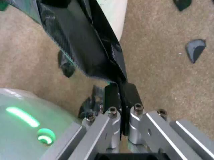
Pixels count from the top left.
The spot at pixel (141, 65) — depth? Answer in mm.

~354 millimeters

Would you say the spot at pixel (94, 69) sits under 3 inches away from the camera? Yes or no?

No

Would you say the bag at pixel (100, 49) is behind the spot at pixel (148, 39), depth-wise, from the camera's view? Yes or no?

No

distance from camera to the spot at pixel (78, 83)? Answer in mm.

~374 millimeters

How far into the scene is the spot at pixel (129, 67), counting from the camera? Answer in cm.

~35.4 centimeters

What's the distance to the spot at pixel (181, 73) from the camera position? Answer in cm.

~34.3 centimeters

